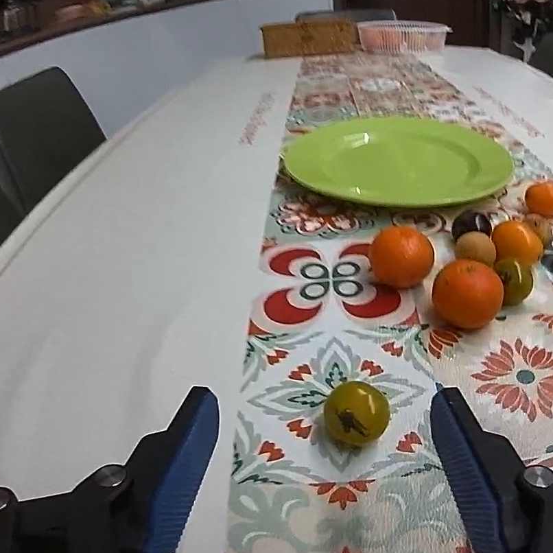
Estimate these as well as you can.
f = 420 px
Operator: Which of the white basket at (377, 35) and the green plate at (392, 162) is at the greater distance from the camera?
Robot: The white basket.
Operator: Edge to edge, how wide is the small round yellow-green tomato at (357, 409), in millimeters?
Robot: 28mm.
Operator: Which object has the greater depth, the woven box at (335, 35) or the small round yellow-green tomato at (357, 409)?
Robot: The woven box.
